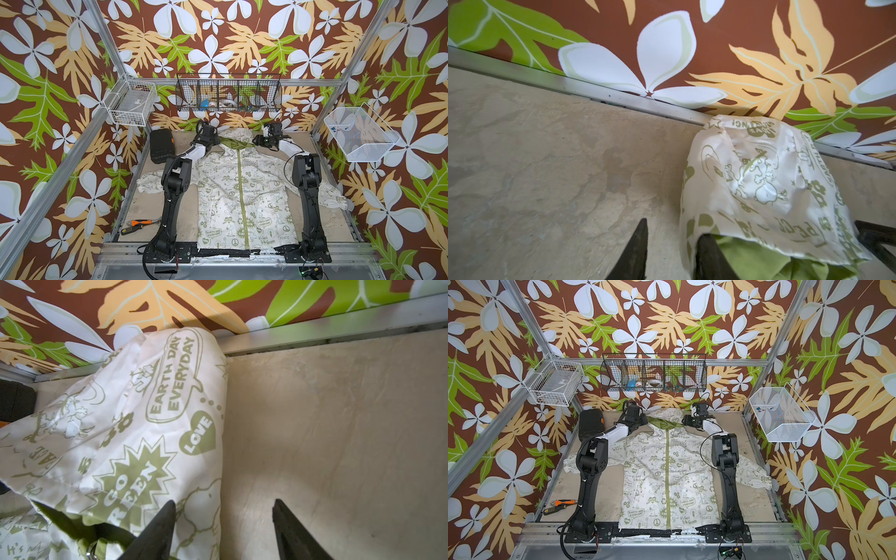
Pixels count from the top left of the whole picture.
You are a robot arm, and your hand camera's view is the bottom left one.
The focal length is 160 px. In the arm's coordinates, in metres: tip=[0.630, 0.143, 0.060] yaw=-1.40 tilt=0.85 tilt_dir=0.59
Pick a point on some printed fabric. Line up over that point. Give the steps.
Printed fabric: at (155, 416)
Going straight down, the gripper lands at: (244, 499)
Error right in the image ≈ -0.046 m
Error up in the image ≈ 0.057 m
Image right, in the arm's axes = (cos(yaw), sin(yaw)) = (cos(-1.40), sin(-1.40)) = (0.170, -0.985)
Image up, in the arm's axes = (-sin(yaw), cos(yaw)) = (0.985, 0.170)
Move = error right × image right + error up × image up = -0.046 × (0.170, -0.985) + 0.057 × (0.985, 0.170) = (0.048, 0.055) m
Target = tip + move = (0.630, 0.143) + (0.048, 0.055) = (0.678, 0.198) m
Length of the move = √(0.048² + 0.055²) = 0.073 m
Lined up to begin with (within 0.02 m)? 0.073 ≥ 0.02, so no
